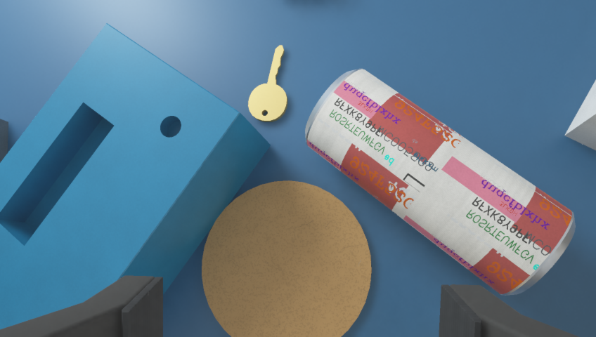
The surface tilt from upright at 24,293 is 90 degrees.
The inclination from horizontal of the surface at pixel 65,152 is 90 degrees.
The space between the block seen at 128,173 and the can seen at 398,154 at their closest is 3 centimeters.
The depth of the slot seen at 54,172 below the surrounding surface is 2 centimeters.
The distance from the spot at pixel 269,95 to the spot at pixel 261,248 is 10 centimeters.
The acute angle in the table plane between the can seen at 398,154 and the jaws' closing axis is 38 degrees.
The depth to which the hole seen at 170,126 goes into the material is 1 centimeter.
